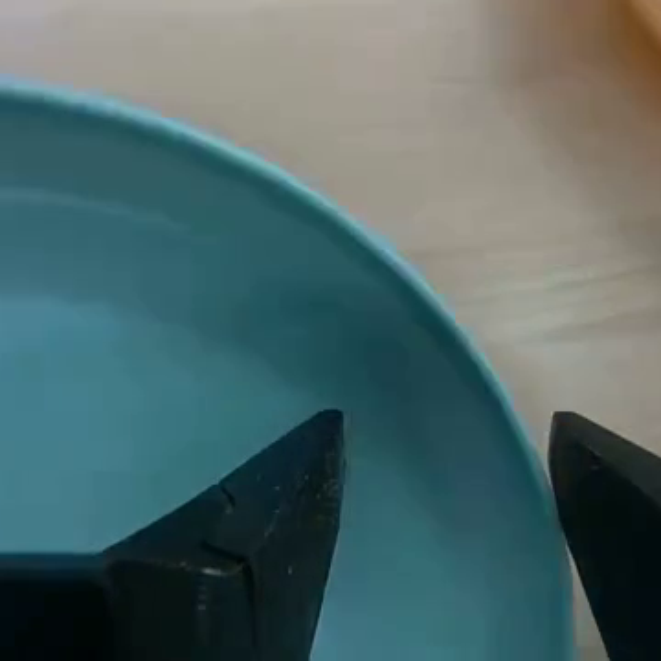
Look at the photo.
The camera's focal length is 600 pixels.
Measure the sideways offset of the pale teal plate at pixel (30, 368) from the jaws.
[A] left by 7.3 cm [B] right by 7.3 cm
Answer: A
